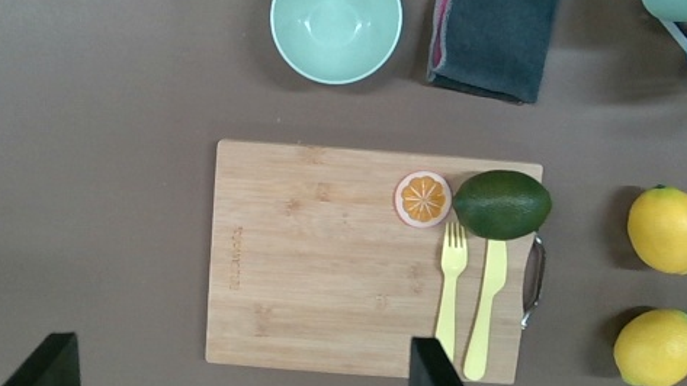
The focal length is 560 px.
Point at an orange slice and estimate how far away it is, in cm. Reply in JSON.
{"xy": [423, 193], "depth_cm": 56.8}
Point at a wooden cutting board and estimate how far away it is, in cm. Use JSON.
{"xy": [323, 285], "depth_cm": 58.5}
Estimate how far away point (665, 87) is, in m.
0.570
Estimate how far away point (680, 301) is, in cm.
59.4
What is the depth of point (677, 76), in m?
0.568
